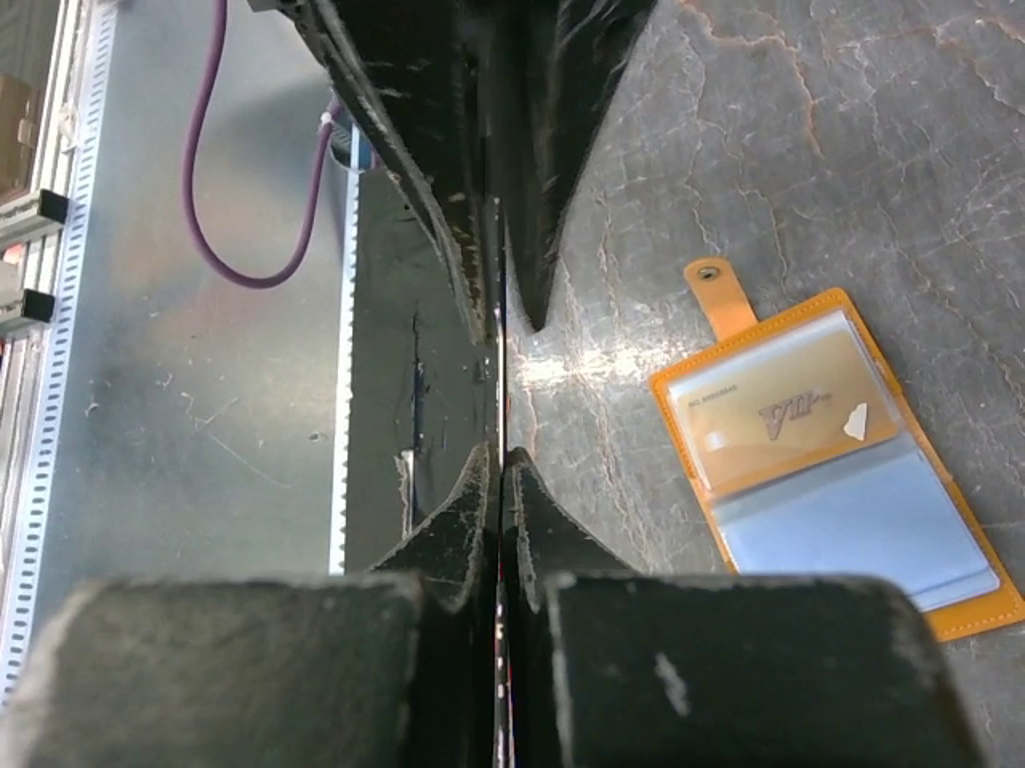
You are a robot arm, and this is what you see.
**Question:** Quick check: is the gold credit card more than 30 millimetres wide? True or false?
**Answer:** true

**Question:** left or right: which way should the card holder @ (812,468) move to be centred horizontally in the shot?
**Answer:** left

